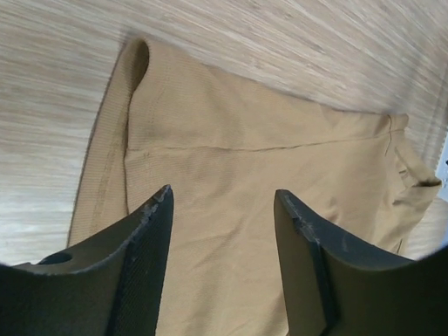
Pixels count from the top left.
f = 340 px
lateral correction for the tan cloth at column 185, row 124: left
